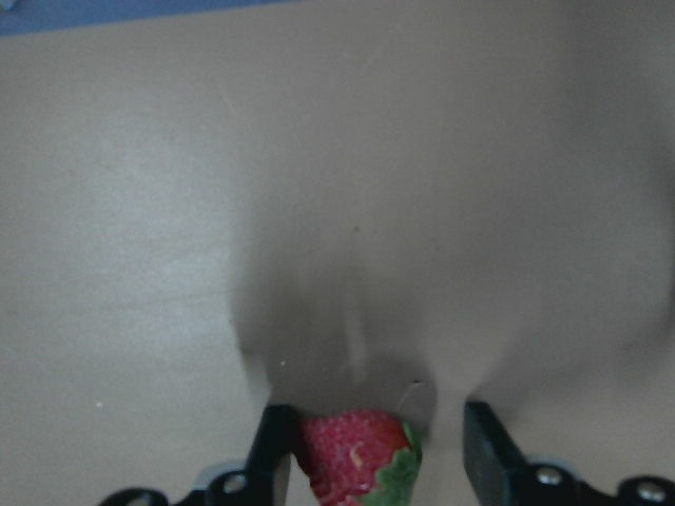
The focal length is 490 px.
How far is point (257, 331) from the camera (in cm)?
13.6
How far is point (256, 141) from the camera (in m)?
0.118
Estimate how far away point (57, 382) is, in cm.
14.1
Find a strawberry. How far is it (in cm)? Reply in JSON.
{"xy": [362, 459], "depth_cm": 12.5}
